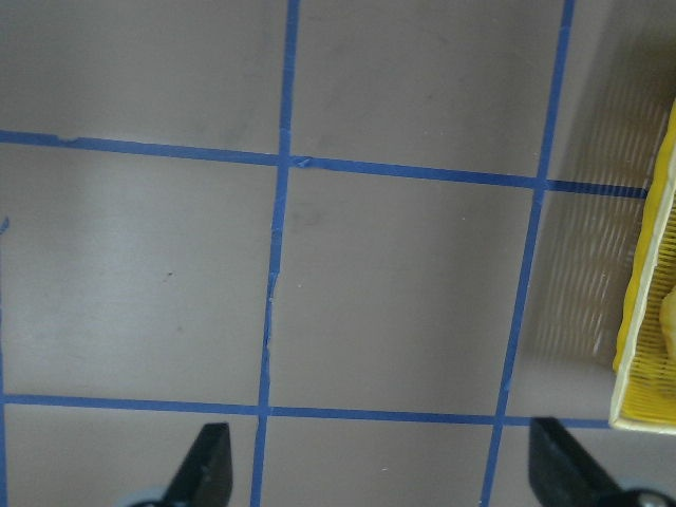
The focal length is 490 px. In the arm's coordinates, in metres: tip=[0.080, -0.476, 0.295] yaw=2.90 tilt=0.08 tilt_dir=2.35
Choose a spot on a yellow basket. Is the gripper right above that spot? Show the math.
Yellow basket: at (644, 395)
Going straight down, the gripper lands at: (332, 273)
Offset right in the picture ≈ 0.293 m
Offset up in the picture ≈ -0.119 m
Picture right, in the arm's axes = (cos(yaw), sin(yaw)) = (cos(2.90), sin(2.90)) = (-0.971, 0.239)
Picture up, in the arm's axes = (-sin(yaw), cos(yaw)) = (-0.239, -0.971)
Move = offset right · picture right + offset up · picture up = 0.293 · (-0.971, 0.239) + (-0.119) · (-0.239, -0.971) = (-0.256, 0.186) m
New position = tip + move = (0.080, -0.476) + (-0.256, 0.186) = (-0.176, -0.290) m
Length of the move = √((-0.256)² + 0.186²) = 0.316 m
Lined up (within 0.02 m)? 0.316 ≥ 0.02, so no
